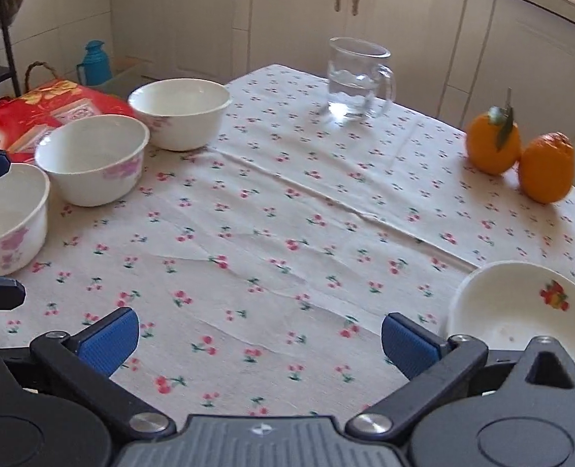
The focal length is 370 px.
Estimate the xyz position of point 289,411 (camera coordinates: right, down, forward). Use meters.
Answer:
(0.003, 0.106, 0.207)

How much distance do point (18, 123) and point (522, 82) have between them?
1260mm

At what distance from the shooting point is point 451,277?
0.303 meters

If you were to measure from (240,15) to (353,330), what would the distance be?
135.9 centimetres

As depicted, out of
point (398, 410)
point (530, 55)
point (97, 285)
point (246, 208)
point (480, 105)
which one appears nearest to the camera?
point (398, 410)

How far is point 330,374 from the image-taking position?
0.229m

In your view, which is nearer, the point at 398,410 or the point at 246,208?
the point at 398,410

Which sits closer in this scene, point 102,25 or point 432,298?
point 432,298

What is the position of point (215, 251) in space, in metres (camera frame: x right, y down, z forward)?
(-0.057, 0.014, 0.296)

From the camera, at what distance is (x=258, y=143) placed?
0.421 metres

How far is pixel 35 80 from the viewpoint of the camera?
1.311 m

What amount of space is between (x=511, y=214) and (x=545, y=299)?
0.157m

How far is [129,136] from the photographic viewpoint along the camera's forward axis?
336 millimetres

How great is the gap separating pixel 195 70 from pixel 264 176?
138.4 cm

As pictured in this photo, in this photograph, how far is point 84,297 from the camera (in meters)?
0.246

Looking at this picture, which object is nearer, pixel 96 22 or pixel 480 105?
pixel 480 105

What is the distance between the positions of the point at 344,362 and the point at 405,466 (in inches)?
7.80

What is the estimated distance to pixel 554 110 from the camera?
35.53 inches

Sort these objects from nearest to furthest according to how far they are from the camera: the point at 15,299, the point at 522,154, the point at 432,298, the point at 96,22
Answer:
the point at 15,299 < the point at 432,298 < the point at 522,154 < the point at 96,22

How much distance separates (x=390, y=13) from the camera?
39.75 inches

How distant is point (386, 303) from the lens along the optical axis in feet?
0.907

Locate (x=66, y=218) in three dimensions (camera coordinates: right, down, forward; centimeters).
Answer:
(-19.8, -1.3, 30.0)

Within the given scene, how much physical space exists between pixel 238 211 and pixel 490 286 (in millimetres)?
221
